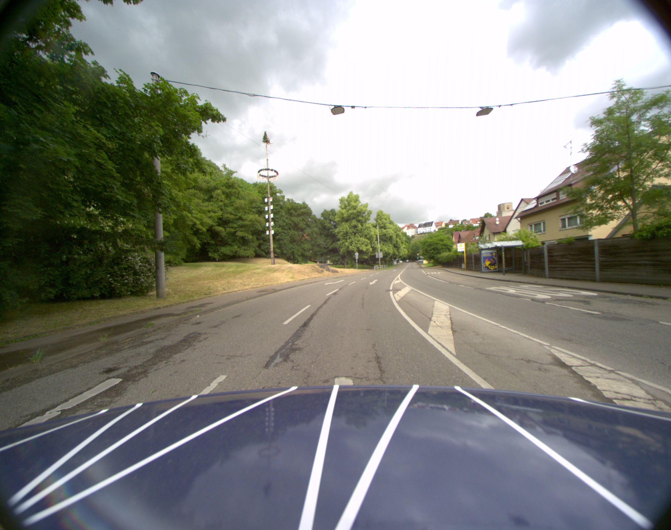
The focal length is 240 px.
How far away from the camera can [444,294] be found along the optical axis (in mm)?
11746

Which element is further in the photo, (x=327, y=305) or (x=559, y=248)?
(x=559, y=248)

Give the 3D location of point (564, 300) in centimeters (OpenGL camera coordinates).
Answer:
(860, -124, -889)

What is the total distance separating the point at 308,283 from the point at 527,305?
14.0m

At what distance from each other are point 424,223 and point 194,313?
116 ft

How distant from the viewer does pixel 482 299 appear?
1007cm

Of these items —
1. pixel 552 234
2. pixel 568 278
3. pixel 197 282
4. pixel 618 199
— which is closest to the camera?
pixel 618 199

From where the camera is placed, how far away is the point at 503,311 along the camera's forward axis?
7725 mm

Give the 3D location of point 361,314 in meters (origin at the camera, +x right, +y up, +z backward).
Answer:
(0.82, -1.55, -7.84)

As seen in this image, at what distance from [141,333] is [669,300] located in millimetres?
15316

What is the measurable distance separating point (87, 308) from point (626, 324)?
54.5ft

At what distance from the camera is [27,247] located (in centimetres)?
611

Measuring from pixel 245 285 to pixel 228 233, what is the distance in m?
24.2

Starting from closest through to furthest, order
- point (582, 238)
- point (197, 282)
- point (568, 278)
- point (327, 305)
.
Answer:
point (327, 305) → point (568, 278) → point (197, 282) → point (582, 238)

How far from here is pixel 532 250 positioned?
16.6 metres

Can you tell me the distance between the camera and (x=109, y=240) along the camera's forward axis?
24.2 ft

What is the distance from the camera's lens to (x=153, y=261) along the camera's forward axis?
1176 centimetres

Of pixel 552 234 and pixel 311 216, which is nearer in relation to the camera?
pixel 552 234

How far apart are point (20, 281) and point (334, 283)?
16149mm

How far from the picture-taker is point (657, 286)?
9.11m

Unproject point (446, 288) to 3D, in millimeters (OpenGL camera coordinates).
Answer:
(6645, -1259, -14223)

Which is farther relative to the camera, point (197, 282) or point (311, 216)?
point (311, 216)

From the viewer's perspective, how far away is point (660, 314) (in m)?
6.39
